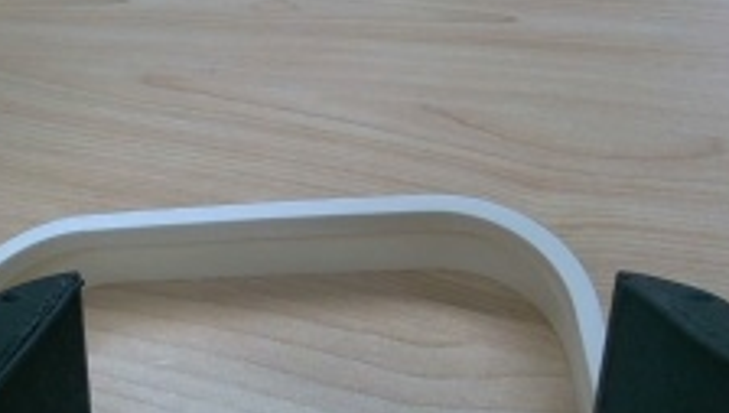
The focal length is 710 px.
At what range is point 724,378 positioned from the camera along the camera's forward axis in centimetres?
7.9

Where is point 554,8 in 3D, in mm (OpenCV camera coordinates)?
(74, -78, 299)

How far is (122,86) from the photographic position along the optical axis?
0.29 meters

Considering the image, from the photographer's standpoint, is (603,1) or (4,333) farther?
(603,1)

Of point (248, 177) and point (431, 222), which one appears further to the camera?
point (248, 177)

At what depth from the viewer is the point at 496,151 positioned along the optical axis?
24.9cm

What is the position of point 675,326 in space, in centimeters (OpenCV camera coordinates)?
(3.6, 1.4, 8.7)

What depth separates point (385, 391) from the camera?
19.1 centimetres

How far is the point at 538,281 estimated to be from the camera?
196mm

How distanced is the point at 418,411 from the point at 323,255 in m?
0.06

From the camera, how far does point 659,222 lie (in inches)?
8.86

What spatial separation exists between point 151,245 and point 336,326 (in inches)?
2.43

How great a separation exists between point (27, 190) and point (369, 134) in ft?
0.42

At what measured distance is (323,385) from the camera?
19.3cm

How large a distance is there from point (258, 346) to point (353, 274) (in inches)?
1.45

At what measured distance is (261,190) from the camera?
24.4 cm

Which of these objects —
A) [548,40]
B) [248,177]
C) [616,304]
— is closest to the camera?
[616,304]
